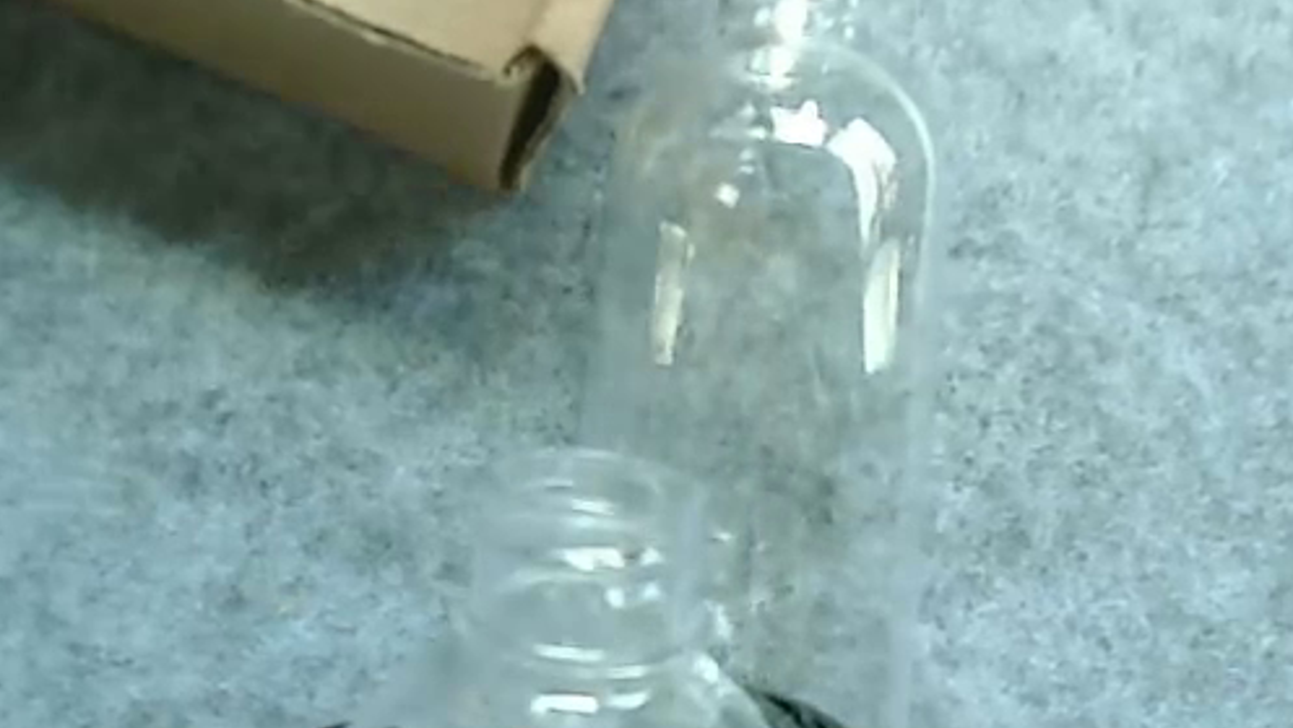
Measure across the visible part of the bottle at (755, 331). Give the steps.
Physical size ≈ 4.6 cm
Endpoints: (601, 322), (931, 342)
Size in the image = √((931 − 601)² + (342 − 322)²) = 331 px
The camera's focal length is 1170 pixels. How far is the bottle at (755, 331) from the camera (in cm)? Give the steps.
Depth = focal length × physical size ÷ size in the image = 1170 × 4.6 ÷ 331 = 16.3 cm
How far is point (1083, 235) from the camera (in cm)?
16.5
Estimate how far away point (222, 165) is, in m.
0.15
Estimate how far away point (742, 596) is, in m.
0.16
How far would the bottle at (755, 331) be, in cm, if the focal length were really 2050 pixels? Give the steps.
Depth = focal length × physical size ÷ size in the image = 2050 × 4.6 ÷ 331 = 28.5 cm
